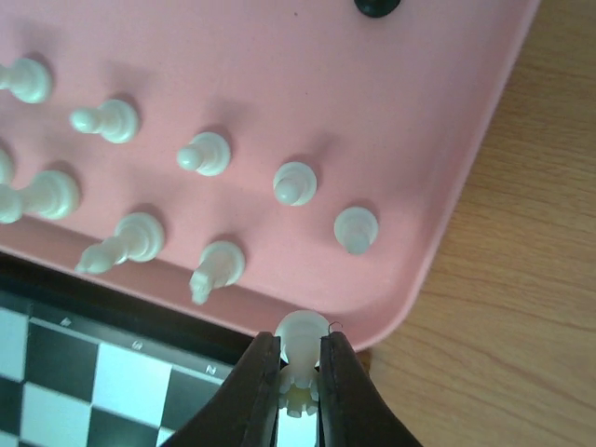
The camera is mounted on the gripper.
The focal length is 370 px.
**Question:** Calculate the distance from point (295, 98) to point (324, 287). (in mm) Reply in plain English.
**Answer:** The estimated distance from point (324, 287) to point (295, 98) is 72 millimetres.

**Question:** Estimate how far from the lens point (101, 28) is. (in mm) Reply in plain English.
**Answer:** The depth at point (101, 28) is 131 millimetres.

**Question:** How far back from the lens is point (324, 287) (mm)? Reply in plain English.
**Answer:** From the lens, point (324, 287) is about 144 millimetres away.

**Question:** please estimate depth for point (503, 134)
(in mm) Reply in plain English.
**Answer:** As far as I can tell, point (503, 134) is 125 millimetres from the camera.

